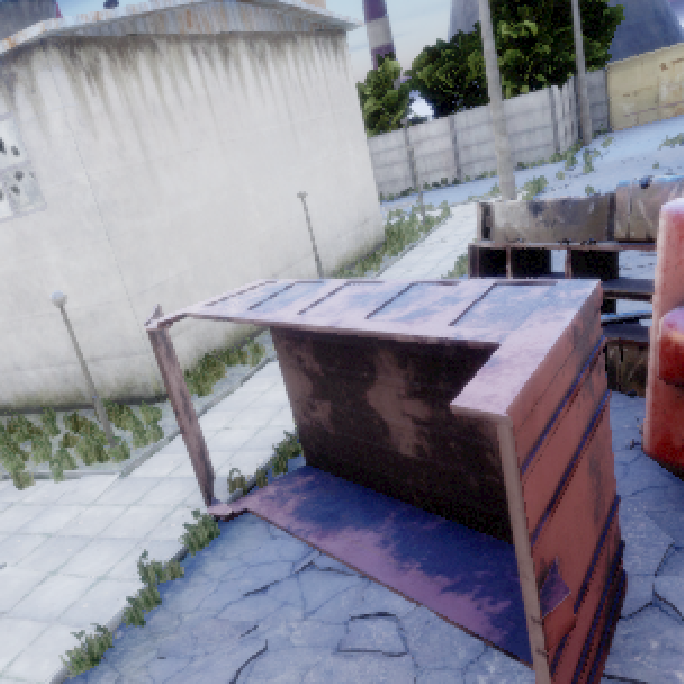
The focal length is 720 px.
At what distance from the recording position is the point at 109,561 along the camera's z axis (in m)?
9.96

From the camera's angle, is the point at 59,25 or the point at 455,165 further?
the point at 455,165

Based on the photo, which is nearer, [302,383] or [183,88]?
[302,383]

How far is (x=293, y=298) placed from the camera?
29.2ft

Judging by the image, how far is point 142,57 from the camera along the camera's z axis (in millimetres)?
17977

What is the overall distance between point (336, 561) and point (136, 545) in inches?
136

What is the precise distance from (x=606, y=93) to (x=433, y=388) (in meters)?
47.1

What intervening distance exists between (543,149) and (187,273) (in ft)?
101

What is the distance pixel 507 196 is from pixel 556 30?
83.5 feet

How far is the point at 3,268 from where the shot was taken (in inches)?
691

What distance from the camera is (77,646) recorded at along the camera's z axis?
803 centimetres

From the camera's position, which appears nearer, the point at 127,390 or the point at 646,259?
the point at 127,390

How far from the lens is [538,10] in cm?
4731

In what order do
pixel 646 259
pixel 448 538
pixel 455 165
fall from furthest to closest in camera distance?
pixel 455 165 → pixel 646 259 → pixel 448 538

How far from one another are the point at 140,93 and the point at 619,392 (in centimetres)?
1275

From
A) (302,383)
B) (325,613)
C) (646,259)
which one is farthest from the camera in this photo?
(646,259)

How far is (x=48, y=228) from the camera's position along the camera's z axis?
1657 cm

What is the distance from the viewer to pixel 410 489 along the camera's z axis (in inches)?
367

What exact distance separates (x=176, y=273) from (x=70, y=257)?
2.63 metres

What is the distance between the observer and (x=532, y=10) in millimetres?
47968

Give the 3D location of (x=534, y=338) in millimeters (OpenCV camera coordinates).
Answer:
(1307, 14, 5243)

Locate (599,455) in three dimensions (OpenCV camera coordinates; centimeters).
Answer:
(214, 99, 626)

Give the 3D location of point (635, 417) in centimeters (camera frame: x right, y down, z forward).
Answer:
(377, 105, 982)
